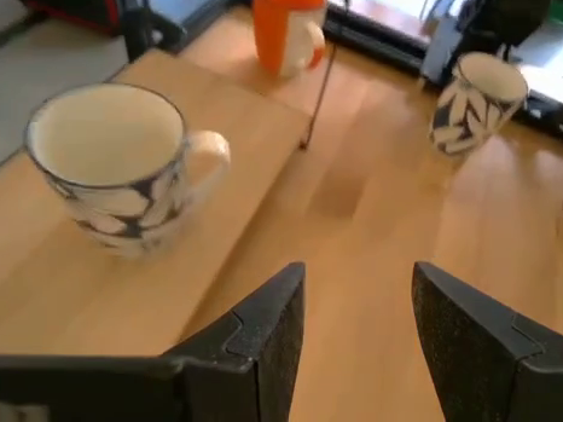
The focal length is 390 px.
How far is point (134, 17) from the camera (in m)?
0.473
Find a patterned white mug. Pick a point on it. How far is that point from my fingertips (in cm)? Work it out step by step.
Where the fingertips would meet: at (357, 276), depth ≈ 11.0 cm
Patterned white mug: at (109, 144), depth ≈ 25.7 cm
Forward = object depth - fingertip depth = 25.7 - 11.0 = 14.7 cm
Right of the fingertips ≈ -15.0 cm
Down from the fingertips ≈ -6.1 cm
Total distance = sqrt(forward^2 + right^2 + down^2) = sqrt(14.7^2 + (-15.0)^2 + (-6.1)^2) = 21.9 cm
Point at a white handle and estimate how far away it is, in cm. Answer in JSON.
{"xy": [209, 143], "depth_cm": 25.5}
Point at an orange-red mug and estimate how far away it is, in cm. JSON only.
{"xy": [289, 6], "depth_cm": 43.2}
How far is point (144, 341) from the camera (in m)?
0.264
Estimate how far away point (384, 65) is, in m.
0.589
